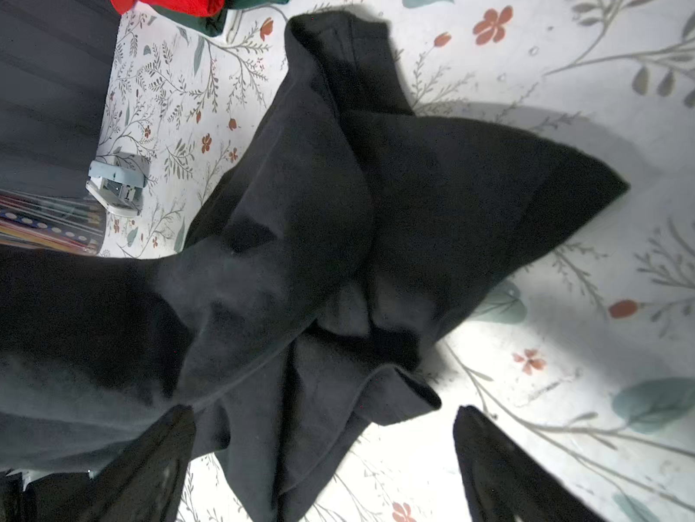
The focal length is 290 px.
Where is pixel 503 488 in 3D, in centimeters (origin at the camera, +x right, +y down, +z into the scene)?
(3.8, 5.2, 7.6)

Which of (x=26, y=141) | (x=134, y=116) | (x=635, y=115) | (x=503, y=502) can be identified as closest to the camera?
(x=503, y=502)

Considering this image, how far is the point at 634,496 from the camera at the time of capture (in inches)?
4.61

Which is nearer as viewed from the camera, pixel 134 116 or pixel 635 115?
pixel 635 115

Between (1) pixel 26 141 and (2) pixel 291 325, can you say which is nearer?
(2) pixel 291 325

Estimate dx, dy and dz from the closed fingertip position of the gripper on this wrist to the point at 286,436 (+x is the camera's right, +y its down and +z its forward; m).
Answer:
(-0.030, 0.054, 0.087)

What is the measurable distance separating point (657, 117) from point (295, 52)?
175 millimetres

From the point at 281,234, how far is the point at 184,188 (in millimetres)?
198

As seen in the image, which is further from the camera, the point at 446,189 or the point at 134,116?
the point at 134,116

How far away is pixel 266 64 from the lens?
0.23 metres

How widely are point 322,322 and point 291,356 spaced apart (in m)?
0.03

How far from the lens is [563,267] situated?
129mm

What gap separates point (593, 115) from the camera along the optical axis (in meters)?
0.12

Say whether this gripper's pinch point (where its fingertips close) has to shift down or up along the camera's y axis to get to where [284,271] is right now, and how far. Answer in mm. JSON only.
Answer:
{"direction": "up", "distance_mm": 44}

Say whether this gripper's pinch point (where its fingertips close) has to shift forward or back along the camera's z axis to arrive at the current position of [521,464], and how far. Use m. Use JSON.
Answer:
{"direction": "back", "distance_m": 0.023}

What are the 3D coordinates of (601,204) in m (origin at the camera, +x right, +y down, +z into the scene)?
(0.098, -0.021, 0.121)

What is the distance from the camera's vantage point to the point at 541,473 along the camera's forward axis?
0.07m

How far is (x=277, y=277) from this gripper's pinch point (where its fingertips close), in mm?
67

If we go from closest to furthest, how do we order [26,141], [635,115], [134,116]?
[635,115] → [134,116] → [26,141]

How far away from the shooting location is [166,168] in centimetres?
30.1

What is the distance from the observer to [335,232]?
0.15m

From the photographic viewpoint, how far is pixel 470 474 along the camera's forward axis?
0.09 metres

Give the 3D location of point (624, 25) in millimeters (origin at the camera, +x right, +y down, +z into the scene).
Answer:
(108, -86, 121)

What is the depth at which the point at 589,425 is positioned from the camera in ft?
0.41

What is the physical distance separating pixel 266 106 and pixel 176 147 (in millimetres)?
134

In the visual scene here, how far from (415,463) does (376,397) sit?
3.7cm

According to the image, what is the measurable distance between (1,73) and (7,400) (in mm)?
489
